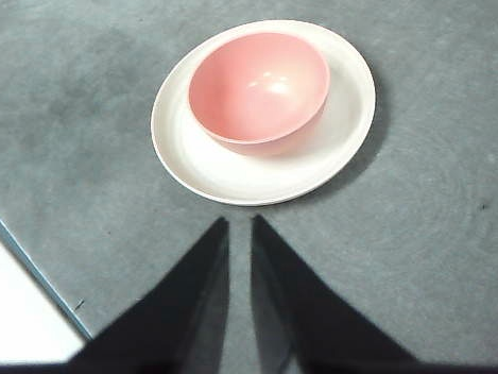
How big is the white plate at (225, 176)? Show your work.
Real size ≈ 20.0 cm
Opposite edges: (161, 159), (366, 65)
Size in the image = √((366 − 161)² + (159 − 65)²) = 226 px
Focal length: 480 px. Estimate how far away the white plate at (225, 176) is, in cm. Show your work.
Depth = focal length × real size ÷ size in the image = 480 × 20.0 ÷ 226 = 42.5 cm
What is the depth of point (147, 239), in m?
0.398
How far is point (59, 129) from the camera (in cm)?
49.4
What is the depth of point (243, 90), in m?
0.440
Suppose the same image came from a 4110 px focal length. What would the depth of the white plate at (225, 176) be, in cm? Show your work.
Depth = focal length × real size ÷ size in the image = 4110 × 20.0 ÷ 226 = 363.7 cm
